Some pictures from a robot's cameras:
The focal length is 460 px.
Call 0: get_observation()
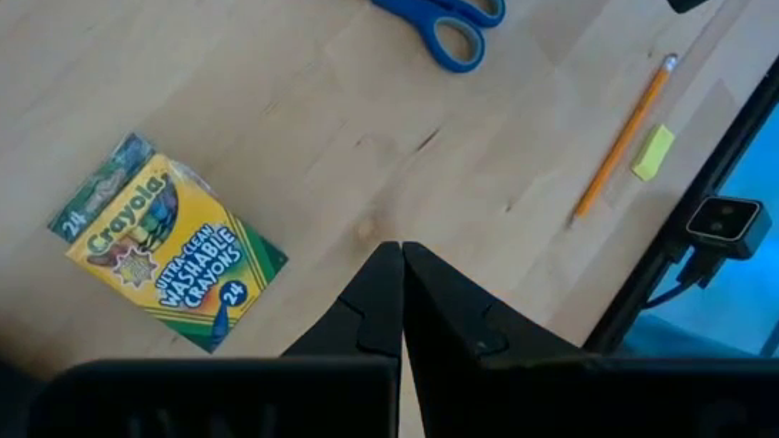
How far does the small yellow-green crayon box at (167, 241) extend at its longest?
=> about 11.7 cm
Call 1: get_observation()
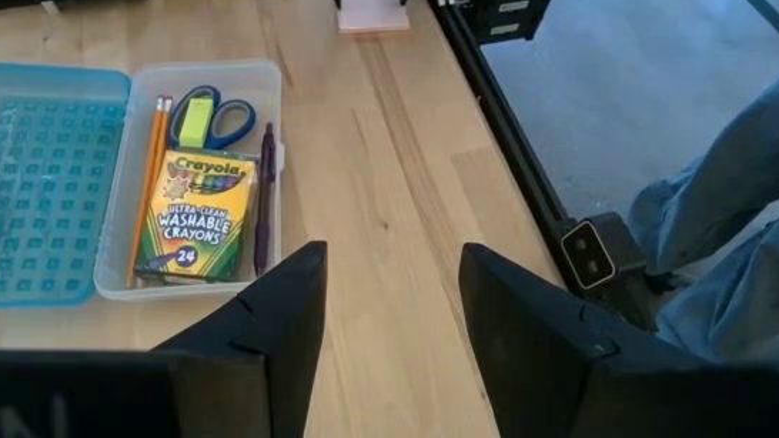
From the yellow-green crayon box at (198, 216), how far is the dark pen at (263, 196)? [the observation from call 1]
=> about 5.4 cm
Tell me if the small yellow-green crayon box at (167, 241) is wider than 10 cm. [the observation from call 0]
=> no
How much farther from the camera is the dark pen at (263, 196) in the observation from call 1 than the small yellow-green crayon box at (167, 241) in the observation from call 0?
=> 12.6 cm
